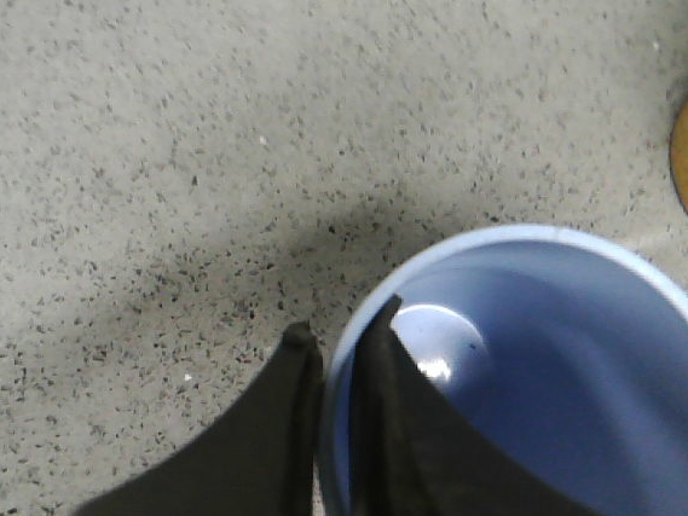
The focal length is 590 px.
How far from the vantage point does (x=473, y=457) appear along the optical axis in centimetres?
7.7

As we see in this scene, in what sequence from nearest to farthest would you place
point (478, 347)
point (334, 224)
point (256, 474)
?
point (256, 474)
point (478, 347)
point (334, 224)

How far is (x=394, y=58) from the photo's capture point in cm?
22.8

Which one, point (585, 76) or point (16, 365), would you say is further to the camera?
point (585, 76)

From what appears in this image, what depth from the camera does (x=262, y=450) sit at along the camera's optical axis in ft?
0.246

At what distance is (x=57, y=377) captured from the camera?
20.5 centimetres

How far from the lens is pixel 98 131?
21.7cm

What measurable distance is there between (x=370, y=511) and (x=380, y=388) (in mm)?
18

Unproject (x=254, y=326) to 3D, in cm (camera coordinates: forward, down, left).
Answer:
(21.1, 2.4, 3.2)

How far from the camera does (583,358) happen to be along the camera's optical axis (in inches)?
6.00

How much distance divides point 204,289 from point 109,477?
2.70 inches

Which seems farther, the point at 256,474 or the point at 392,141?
the point at 392,141

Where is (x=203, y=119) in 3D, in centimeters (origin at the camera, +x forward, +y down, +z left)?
(22.0, -5.2, 5.2)

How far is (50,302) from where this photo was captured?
0.208 meters

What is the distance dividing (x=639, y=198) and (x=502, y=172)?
5.3cm

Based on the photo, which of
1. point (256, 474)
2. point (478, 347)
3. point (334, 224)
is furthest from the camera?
point (334, 224)

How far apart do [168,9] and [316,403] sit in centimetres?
18.0

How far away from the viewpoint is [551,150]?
226mm

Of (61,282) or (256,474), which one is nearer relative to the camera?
(256,474)

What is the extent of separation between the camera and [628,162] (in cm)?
22.8

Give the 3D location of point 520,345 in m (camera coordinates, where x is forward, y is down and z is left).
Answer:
(0.176, 0.026, -0.052)

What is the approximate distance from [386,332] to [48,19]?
7.54 inches
